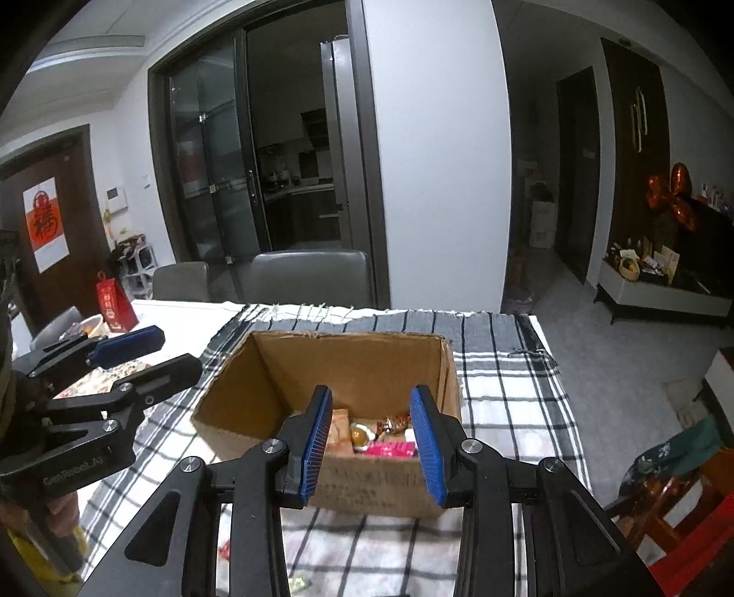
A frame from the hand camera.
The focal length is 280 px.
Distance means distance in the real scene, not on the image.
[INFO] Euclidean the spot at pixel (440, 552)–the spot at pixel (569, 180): 332.2 centimeters.
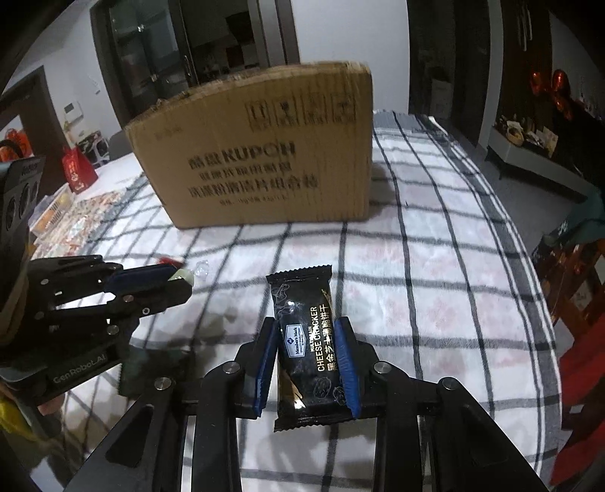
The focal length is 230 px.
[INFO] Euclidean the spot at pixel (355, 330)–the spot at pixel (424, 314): 5.9 centimeters.
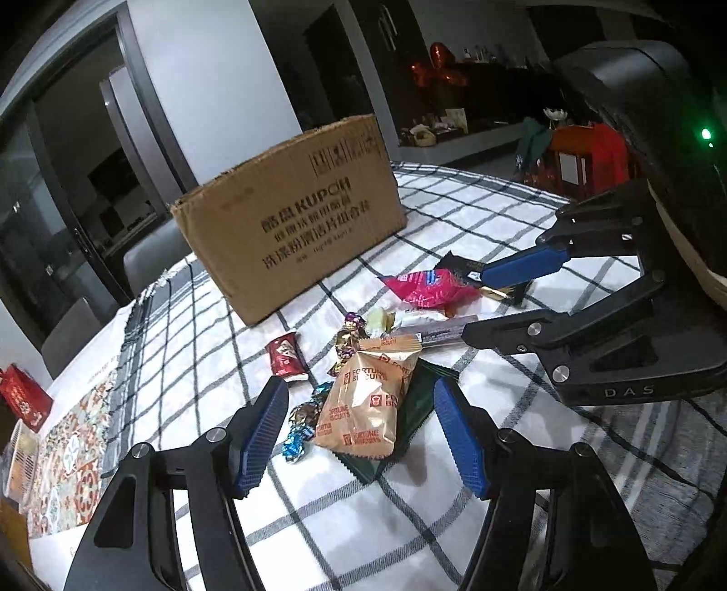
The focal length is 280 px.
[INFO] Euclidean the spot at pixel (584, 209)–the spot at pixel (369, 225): 23.7 centimeters.
